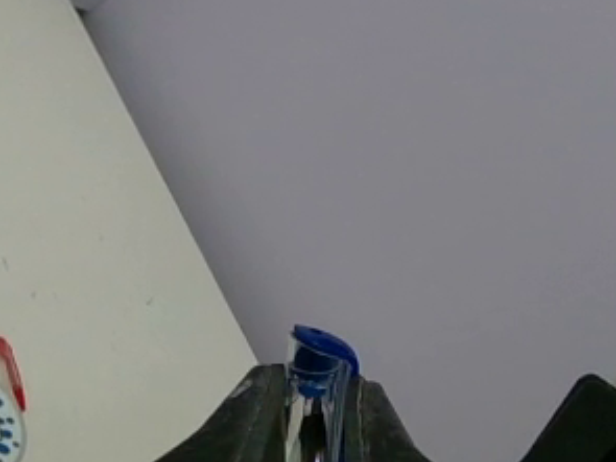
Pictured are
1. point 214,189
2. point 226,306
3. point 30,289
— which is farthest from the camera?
point 214,189

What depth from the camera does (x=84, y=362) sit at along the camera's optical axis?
587 mm

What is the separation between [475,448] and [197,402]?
10.47 inches

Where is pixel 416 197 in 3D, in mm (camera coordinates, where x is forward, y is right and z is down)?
(782, 103, -31)

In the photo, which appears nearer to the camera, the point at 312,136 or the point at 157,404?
the point at 157,404

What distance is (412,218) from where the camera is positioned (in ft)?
2.56

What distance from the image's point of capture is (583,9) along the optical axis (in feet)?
2.38

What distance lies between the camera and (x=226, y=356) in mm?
753

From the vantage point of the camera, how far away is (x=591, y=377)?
0.749ft

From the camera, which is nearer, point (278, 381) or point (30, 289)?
point (278, 381)

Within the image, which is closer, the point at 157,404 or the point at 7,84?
the point at 157,404

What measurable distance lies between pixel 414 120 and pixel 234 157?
195 mm

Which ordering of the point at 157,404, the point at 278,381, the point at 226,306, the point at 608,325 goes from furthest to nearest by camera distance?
the point at 226,306
the point at 608,325
the point at 157,404
the point at 278,381

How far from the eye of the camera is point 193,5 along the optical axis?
0.89 m

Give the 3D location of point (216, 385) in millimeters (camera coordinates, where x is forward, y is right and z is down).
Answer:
(709, -79, 135)

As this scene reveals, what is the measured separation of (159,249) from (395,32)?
0.993 ft

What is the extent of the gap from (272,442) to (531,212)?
0.65m

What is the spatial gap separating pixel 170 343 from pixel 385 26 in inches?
14.31

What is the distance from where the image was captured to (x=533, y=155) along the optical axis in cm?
73.8

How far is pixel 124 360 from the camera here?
24.58 inches

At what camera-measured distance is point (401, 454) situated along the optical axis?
0.10m

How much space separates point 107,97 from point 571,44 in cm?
45.1

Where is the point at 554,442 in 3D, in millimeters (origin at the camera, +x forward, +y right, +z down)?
(219, 68, 58)
